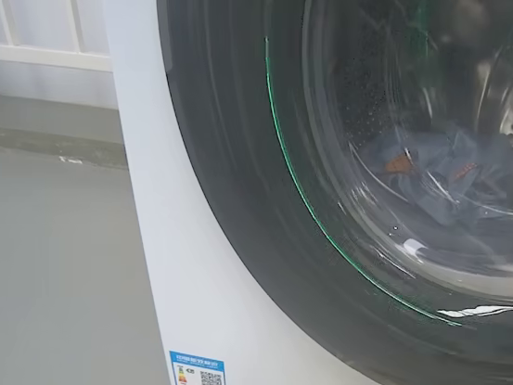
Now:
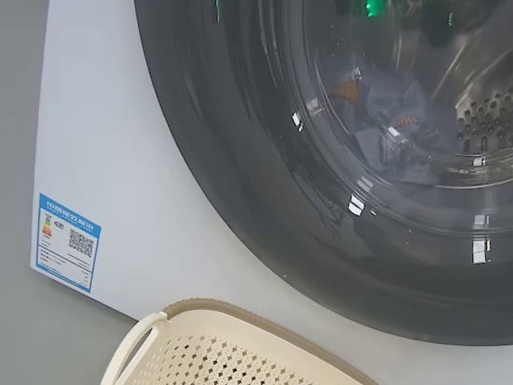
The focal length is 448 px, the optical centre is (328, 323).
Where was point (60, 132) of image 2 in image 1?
[168, 297]
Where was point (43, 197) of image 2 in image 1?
[172, 353]
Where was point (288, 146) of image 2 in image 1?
[344, 244]
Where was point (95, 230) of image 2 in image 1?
[219, 365]
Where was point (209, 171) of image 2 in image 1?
[294, 289]
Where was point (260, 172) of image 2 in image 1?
[337, 274]
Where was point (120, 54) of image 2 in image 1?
[194, 223]
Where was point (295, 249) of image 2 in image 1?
[391, 328]
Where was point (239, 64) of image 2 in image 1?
[290, 195]
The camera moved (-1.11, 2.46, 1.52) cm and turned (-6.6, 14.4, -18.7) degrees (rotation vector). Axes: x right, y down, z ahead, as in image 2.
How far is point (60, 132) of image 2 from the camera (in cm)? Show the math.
In image 1: (168, 297)
Lens distortion: too large to triangulate
Depth by eye ≈ 39.0 cm
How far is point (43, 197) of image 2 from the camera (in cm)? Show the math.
In image 1: (172, 353)
Lens distortion: too large to triangulate
Depth by eye ≈ 43.9 cm
